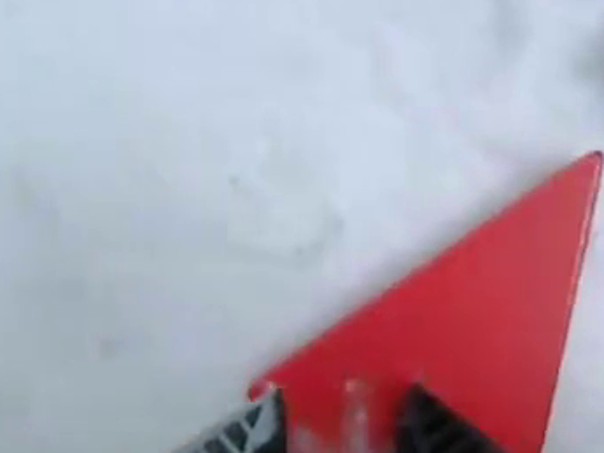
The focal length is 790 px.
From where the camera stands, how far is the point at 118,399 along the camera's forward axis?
0.126 metres

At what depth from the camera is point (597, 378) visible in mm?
125

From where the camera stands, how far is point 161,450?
0.417 ft

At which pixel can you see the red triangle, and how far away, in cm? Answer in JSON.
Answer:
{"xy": [473, 320], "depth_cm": 12.3}

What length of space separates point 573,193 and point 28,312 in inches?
3.34

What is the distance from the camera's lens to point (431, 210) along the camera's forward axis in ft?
0.400

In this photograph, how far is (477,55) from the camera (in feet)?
0.390

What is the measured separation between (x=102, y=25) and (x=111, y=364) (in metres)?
0.052

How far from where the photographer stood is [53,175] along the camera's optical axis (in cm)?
12.2

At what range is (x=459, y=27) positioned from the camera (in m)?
0.118

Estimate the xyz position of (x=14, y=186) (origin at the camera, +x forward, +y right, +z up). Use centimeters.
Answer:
(12.2, -4.3, 0.6)

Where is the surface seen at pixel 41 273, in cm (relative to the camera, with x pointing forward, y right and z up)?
(12.4, -4.0, -0.7)

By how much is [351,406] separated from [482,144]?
46 millimetres

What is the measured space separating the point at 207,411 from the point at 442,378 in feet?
0.124

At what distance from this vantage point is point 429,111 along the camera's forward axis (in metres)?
0.120
